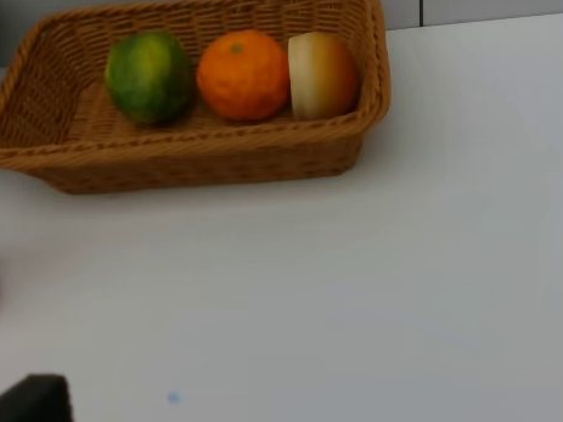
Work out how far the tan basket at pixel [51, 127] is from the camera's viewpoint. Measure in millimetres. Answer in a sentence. The tan basket at pixel [51, 127] sits 518 millimeters from the camera.
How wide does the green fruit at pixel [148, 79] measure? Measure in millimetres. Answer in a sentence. The green fruit at pixel [148, 79] is roughly 58 millimeters across.
